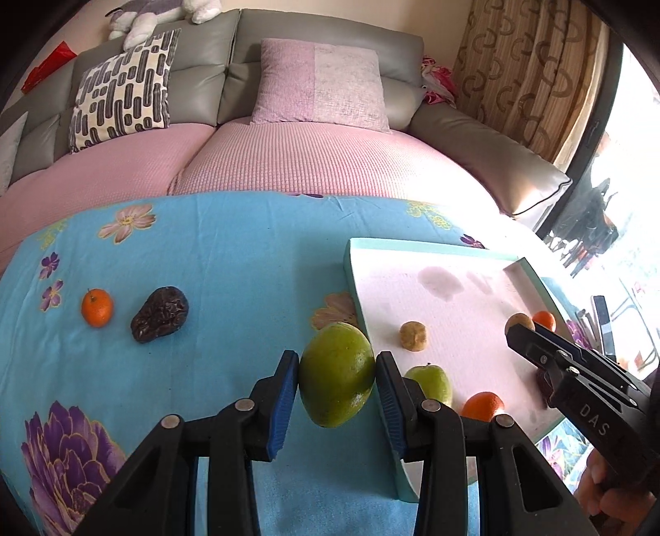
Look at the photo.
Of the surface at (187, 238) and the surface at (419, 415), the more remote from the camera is the surface at (187, 238).
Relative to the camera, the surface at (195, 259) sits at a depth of 22.4 cm.
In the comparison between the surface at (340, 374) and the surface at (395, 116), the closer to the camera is the surface at (340, 374).
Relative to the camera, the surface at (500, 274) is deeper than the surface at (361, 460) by 16.5 cm.
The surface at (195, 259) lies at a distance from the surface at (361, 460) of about 22.9 cm.
